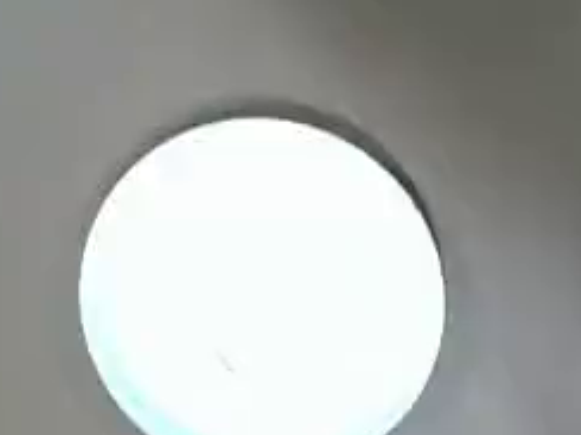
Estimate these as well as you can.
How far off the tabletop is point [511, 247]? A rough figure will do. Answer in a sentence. Its height is 0 millimeters.
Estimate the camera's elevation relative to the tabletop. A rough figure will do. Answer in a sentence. It's 470 millimeters up.
